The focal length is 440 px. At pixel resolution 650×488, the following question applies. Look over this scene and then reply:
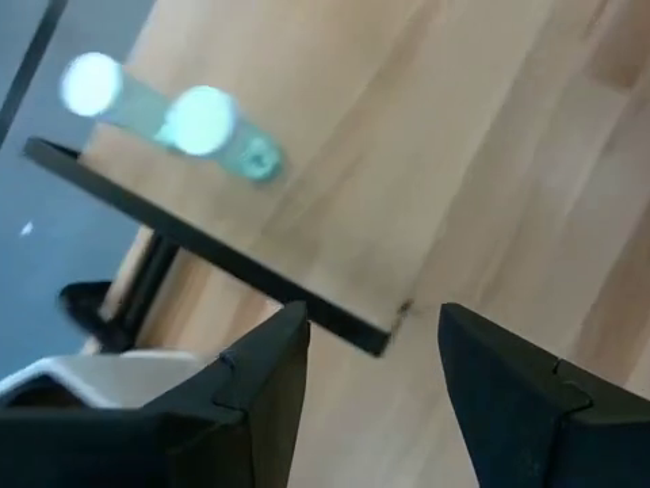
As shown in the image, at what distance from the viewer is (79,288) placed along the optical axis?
1.304ft

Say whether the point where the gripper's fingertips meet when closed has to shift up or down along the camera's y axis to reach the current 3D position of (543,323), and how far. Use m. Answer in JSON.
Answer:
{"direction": "down", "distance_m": 0.039}

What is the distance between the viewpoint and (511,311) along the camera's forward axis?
12.87 inches

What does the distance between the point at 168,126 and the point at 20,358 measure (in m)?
1.586

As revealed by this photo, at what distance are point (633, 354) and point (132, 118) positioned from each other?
35.1cm

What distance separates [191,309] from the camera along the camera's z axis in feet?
1.277

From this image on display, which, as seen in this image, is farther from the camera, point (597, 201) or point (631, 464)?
point (597, 201)

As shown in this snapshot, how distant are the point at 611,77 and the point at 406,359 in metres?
0.264

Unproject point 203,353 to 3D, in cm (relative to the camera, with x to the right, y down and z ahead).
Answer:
(-10.5, 9.4, 38.2)

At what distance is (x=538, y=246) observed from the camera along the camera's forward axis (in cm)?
32.5

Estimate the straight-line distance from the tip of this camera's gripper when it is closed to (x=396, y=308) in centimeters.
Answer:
9.8

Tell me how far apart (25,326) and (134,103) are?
1.582 m

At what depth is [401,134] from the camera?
0.208m

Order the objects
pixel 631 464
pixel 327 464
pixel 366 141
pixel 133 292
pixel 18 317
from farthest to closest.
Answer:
pixel 18 317 > pixel 133 292 > pixel 327 464 > pixel 366 141 > pixel 631 464

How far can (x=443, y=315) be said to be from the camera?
10.6 cm

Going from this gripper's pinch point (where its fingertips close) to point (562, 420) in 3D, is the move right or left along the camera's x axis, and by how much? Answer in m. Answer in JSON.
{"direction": "right", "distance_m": 0.018}

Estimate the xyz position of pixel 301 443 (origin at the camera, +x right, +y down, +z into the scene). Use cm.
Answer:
(-1.9, 16.5, 36.2)

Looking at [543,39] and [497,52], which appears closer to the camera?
[497,52]

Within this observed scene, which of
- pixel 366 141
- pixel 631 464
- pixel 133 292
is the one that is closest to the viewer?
pixel 631 464

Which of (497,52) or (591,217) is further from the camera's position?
(591,217)

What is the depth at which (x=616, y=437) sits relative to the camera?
49 mm

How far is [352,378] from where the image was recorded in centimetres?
35.5

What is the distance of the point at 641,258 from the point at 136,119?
337mm

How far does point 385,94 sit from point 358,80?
1.5 centimetres

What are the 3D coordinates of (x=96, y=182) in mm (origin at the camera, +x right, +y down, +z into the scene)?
(-111, -30, 217)

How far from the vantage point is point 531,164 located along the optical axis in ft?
1.082

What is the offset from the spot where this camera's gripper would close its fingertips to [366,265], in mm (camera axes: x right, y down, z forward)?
(6, -10, 100)
